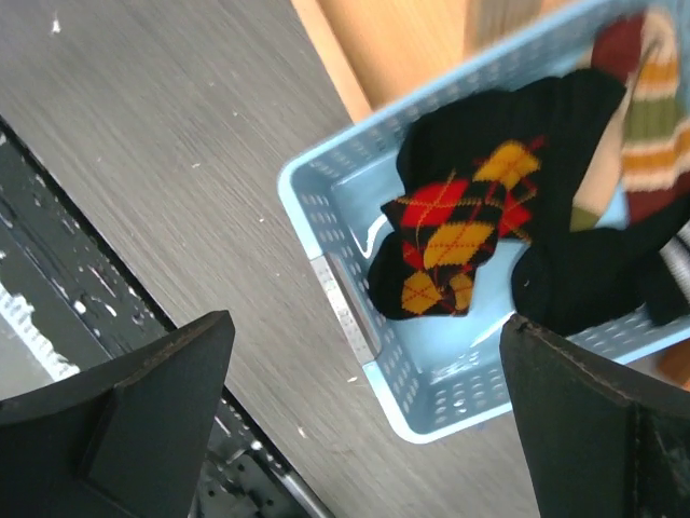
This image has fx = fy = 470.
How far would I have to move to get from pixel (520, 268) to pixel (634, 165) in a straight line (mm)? 108 mm.
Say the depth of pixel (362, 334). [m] 0.309 m.
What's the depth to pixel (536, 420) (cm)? 11.4 cm.
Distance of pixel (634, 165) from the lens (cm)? 32.3 cm.
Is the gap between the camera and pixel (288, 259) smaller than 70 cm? Yes.
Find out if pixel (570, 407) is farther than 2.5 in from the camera Yes.
